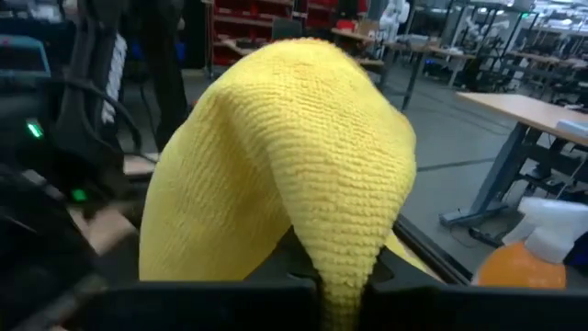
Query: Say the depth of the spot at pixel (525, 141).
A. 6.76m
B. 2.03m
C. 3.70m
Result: B
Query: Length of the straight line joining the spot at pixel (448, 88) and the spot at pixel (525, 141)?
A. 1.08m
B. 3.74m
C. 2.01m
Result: B
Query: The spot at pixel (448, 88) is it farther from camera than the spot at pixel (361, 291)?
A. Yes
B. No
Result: A
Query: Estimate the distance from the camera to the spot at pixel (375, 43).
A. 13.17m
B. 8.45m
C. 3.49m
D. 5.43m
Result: C
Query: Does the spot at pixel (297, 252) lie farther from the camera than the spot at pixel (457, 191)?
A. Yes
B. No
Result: B
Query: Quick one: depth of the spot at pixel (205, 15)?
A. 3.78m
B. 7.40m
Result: A
